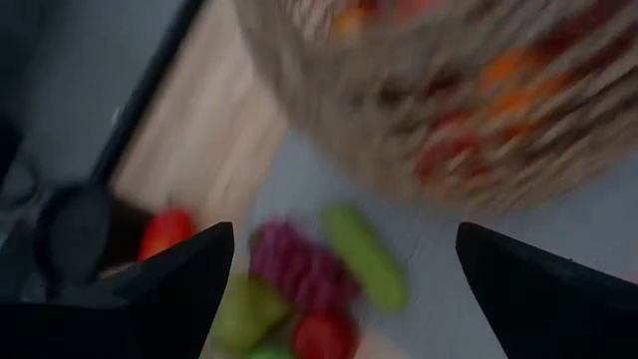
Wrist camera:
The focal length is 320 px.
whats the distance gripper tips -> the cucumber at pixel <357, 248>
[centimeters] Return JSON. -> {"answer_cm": 22.0}
